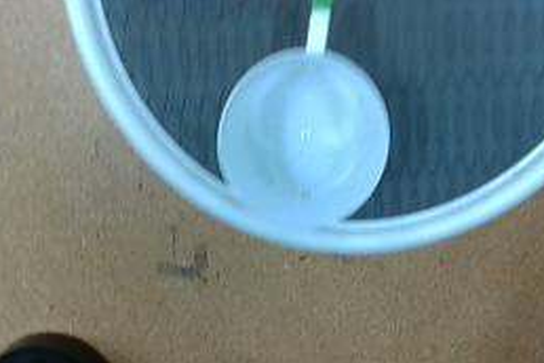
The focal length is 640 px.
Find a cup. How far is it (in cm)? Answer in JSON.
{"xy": [306, 129], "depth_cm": 33.8}
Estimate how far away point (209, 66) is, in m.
0.346
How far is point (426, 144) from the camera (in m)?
0.352
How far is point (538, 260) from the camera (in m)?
0.551
